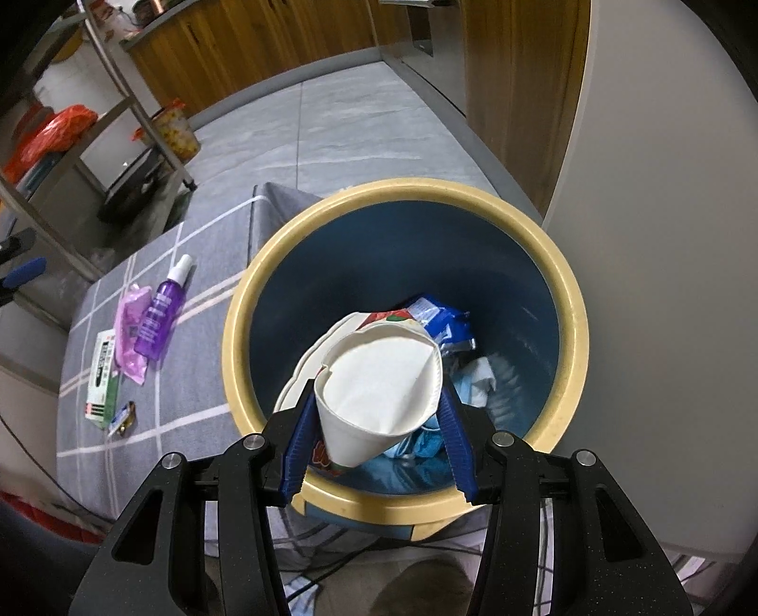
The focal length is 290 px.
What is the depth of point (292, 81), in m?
1.123
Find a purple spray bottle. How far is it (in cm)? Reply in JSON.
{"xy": [159, 317], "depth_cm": 24.3}
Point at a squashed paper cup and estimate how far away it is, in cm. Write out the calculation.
Pixel: (377, 385)
Edge pixels: (320, 418), (439, 352)
Size in pixels = sqrt((439 - 320)**2 + (418 - 352)**2) = 136 px
Actual size ~ 5.1 cm
Distance from the camera = focal length * actual size / size in pixels = 290 * 5.1 / 136 = 10.9 cm
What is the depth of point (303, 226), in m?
0.237
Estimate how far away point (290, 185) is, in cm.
69.3
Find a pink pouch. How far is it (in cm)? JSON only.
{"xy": [130, 311], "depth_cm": 22.8}
